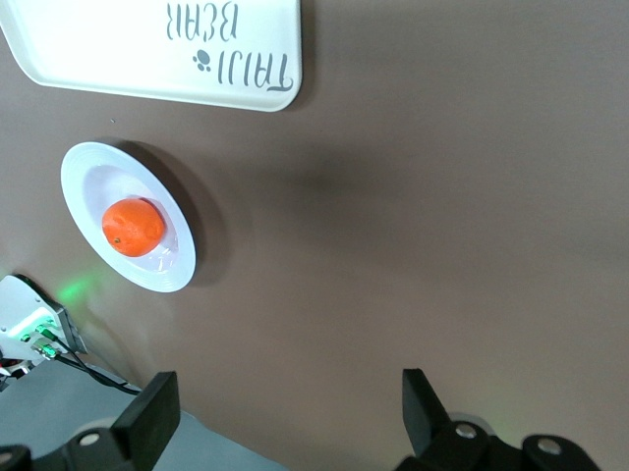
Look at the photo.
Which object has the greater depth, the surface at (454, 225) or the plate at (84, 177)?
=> The plate at (84, 177)
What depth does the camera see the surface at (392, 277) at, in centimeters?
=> 39.4 centimeters
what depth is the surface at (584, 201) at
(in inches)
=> 11.1 inches
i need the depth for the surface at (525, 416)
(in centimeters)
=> 41.4 centimeters
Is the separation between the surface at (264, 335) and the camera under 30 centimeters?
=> No
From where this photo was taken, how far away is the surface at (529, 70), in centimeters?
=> 25.6 centimeters
